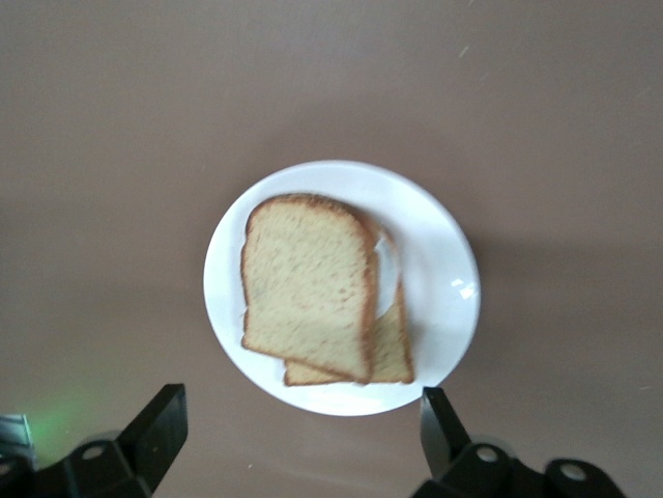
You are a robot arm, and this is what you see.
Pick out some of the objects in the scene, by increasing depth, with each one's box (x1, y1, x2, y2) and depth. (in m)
1. white plate: [203, 161, 480, 416], 0.317 m
2. bread slice: [241, 194, 377, 383], 0.321 m
3. bread slice: [284, 281, 414, 386], 0.338 m

